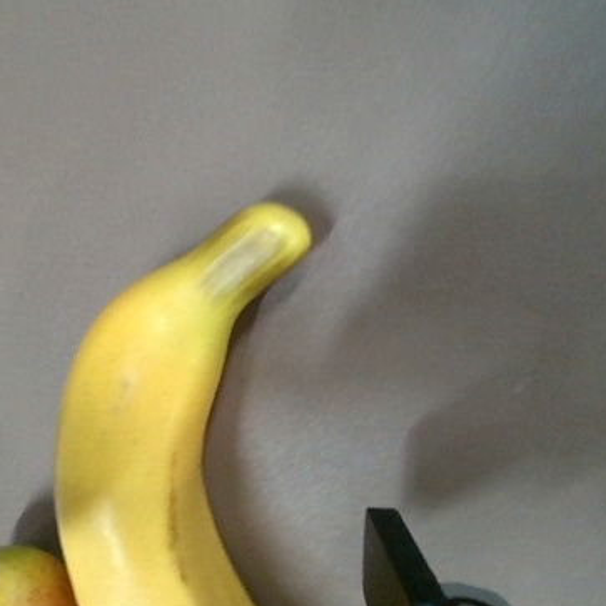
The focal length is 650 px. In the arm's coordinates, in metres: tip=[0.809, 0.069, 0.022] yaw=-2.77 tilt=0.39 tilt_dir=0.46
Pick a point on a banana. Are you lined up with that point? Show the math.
Banana: at (156, 443)
Going straight down, the gripper lands at: (178, 543)
Gap right in the image: about -0.001 m
Gap up in the image: about 0.030 m
Image right, in the arm's axes = (cos(yaw), sin(yaw)) = (cos(-2.77), sin(-2.77)) = (-0.932, -0.363)
Image up, in the arm's axes = (-sin(yaw), cos(yaw)) = (0.363, -0.932)
Move = gap right * image right + gap up * image up = -0.001 * (-0.932, -0.363) + 0.030 * (0.363, -0.932) = (0.012, -0.028) m
Target = tip + move = (0.809, 0.069) + (0.012, -0.028) = (0.821, 0.041) m
Length of the move = sqrt(0.012^2 + (-0.028)^2) = 0.030 m
Lined up (within 0.02 m)? 0.030 >= 0.02, so no
